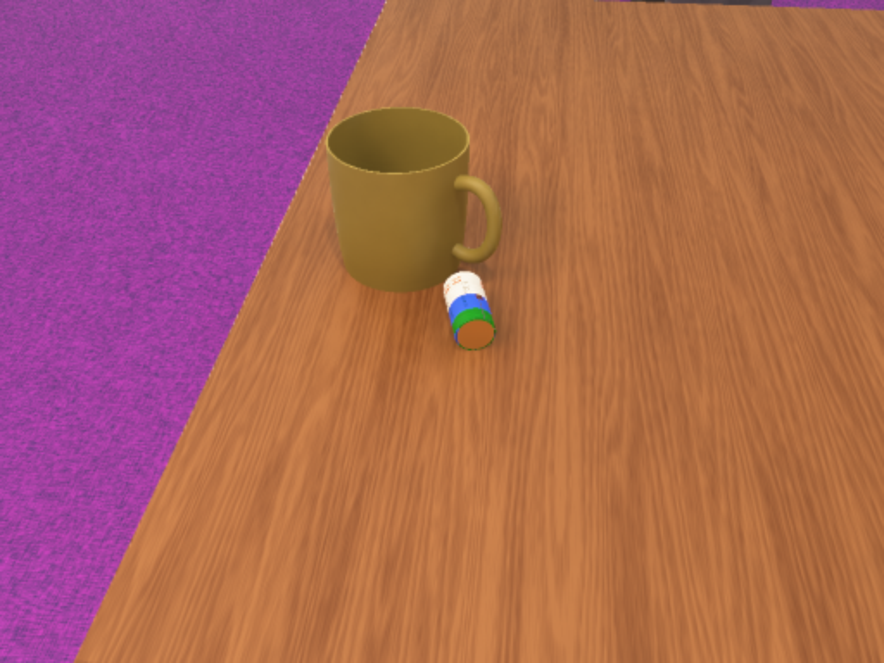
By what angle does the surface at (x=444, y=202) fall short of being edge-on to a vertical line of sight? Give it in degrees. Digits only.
1

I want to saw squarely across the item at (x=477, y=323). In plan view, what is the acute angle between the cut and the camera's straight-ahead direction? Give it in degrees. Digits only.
82

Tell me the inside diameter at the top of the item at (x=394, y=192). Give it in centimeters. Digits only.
9.1

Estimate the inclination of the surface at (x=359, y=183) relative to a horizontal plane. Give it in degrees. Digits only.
90

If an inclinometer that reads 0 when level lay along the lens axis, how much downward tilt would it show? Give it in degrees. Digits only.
40

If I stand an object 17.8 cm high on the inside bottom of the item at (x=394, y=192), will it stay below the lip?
No

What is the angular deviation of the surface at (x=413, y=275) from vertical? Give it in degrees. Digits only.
6

